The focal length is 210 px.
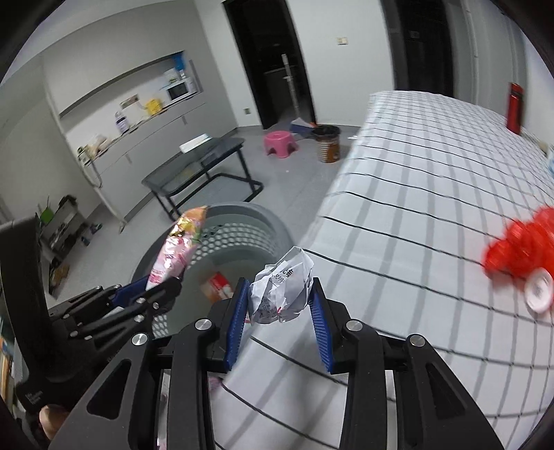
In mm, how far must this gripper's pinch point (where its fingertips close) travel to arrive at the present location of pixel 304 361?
58

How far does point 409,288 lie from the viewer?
151 mm

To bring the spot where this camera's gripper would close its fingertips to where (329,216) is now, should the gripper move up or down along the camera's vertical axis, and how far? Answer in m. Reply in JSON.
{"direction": "up", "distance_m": 0.058}

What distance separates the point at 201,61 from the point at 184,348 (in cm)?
314.4

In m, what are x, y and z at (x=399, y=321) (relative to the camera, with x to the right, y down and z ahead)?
(0.094, 0.066, 0.136)

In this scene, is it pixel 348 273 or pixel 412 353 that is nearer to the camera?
pixel 412 353

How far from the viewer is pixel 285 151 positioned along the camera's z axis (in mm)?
1920

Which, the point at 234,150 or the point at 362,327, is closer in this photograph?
the point at 362,327

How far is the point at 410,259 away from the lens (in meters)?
0.168

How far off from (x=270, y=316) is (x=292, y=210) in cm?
132.9

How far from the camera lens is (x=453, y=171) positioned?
23.1 centimetres

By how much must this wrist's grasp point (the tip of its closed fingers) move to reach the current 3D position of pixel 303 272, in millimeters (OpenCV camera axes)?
(13, -16, -14)

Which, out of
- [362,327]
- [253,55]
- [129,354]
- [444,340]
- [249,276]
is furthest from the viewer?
[253,55]

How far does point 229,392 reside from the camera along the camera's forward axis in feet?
0.416

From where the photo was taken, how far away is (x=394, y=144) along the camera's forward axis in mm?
308

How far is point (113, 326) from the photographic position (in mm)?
96

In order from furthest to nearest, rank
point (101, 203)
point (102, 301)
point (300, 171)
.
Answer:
point (101, 203), point (300, 171), point (102, 301)

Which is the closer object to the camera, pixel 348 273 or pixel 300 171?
pixel 348 273

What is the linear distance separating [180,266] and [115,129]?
258.7 cm

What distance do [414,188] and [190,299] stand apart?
1.385ft

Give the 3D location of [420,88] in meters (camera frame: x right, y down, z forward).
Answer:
(2.229, -2.305, 2.150)

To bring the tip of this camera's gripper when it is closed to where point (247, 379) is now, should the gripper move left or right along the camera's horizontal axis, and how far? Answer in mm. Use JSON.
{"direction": "left", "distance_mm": 24}

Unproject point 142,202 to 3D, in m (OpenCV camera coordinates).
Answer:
(-1.534, -0.383, 2.034)

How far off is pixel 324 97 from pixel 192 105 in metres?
1.597

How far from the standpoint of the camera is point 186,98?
2041mm

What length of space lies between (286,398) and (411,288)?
131 mm

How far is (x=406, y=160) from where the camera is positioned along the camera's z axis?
27.0 centimetres
